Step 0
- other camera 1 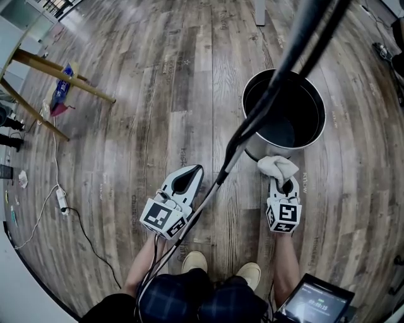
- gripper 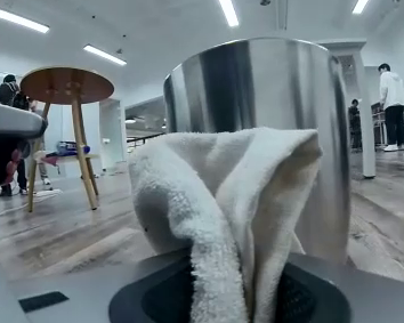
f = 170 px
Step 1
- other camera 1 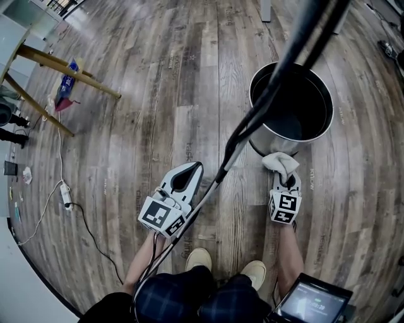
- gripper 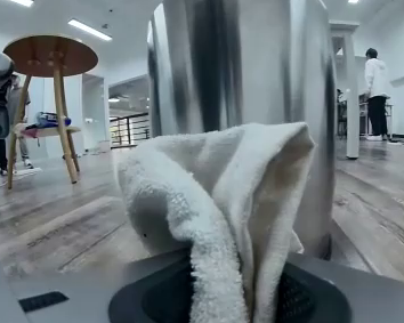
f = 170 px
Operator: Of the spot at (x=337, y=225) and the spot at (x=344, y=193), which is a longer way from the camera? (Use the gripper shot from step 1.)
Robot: the spot at (x=344, y=193)
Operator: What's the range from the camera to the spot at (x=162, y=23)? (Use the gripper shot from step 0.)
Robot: 369.6 cm
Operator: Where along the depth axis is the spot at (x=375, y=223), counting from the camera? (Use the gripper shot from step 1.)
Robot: 19.1 cm
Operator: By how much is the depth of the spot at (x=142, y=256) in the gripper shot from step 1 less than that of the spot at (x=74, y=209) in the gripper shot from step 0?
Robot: 60.6 cm
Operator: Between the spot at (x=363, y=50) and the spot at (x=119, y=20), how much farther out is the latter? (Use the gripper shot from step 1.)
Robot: 104.4 cm
